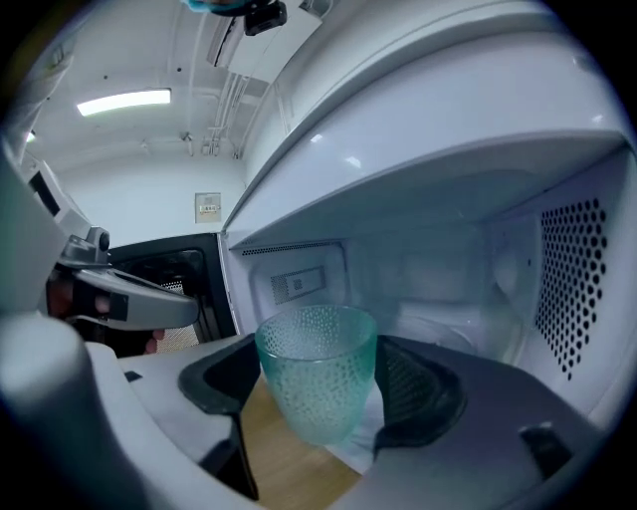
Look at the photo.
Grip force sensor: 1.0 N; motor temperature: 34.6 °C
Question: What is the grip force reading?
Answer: It reads 1.0 N

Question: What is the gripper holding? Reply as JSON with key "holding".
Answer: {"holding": "green glass cup"}

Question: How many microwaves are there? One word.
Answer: One

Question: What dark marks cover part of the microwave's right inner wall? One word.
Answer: Holes

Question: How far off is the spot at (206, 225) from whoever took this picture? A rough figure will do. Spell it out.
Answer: Eighty-one inches.

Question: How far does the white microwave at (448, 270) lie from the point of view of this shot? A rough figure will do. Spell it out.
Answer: Eight inches.

